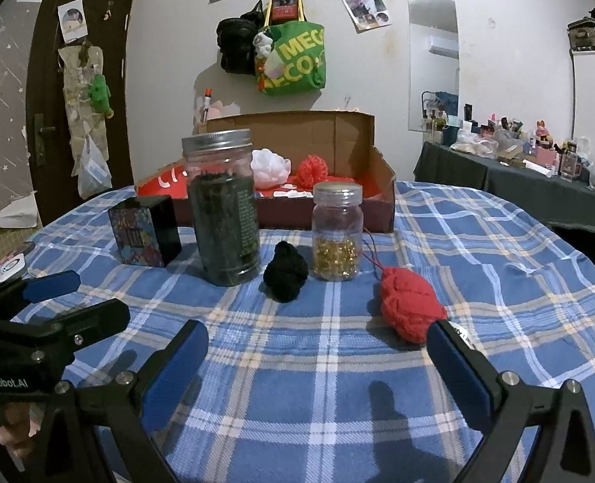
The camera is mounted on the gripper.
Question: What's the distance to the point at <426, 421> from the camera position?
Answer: 102 mm.

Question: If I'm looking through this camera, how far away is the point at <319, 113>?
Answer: 489 mm.

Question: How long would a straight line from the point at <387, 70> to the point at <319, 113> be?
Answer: 994 mm.

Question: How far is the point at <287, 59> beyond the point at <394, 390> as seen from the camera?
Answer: 900 mm.

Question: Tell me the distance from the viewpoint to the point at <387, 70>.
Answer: 1122 mm.

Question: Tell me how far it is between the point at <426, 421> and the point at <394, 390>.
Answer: 27 mm.

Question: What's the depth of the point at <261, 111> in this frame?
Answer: 1307 mm.

